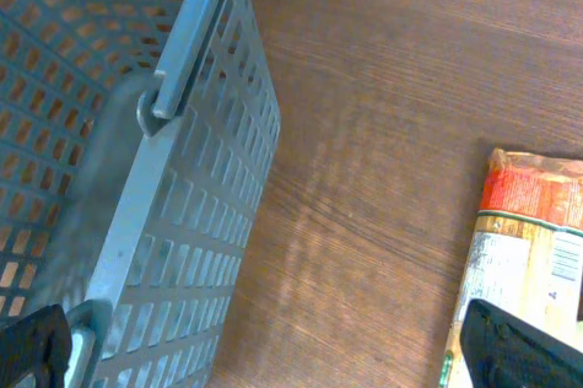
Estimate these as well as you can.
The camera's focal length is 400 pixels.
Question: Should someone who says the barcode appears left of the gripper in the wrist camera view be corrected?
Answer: yes

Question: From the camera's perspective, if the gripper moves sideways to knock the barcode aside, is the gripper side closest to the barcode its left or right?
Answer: right

